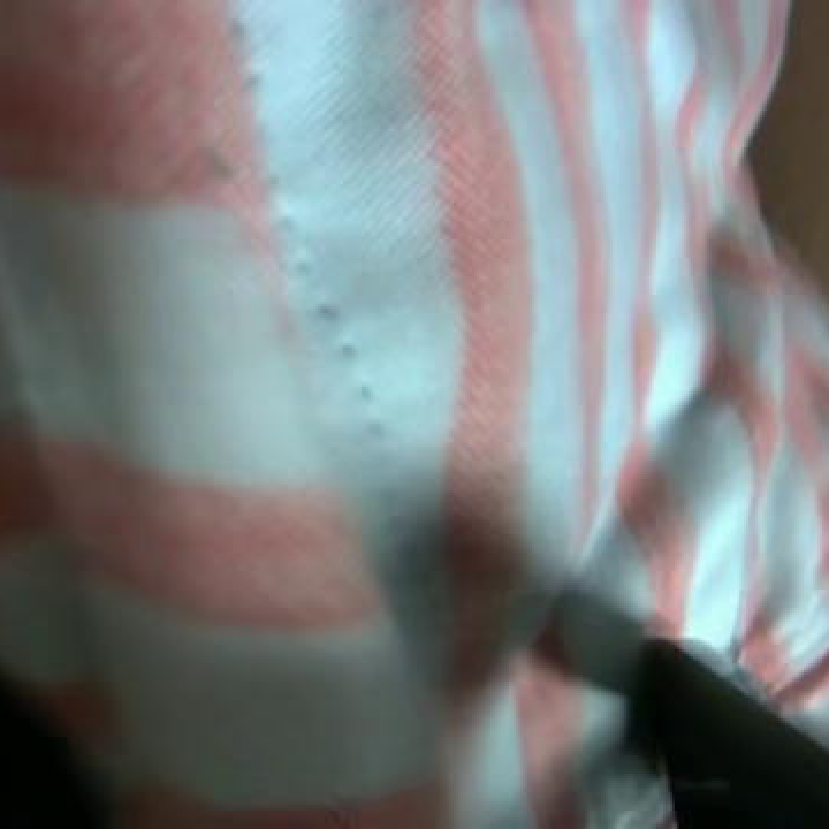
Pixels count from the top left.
the striped cloth at (219, 332) position wrt fingertips: 1.2 cm left, 5.0 cm up and 0.8 cm back
